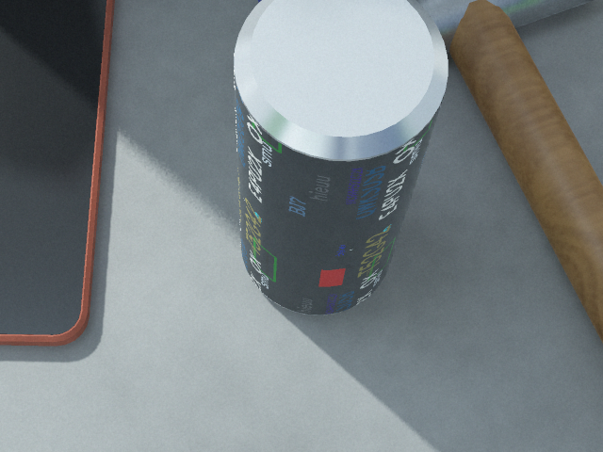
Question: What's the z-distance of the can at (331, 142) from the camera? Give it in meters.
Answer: 0.269 m

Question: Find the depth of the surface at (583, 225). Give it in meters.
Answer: 0.380 m

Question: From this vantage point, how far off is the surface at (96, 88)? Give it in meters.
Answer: 0.411 m

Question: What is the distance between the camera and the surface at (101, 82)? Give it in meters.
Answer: 0.413 m

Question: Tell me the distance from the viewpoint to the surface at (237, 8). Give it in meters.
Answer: 0.436 m

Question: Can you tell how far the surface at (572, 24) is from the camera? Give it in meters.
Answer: 0.438 m

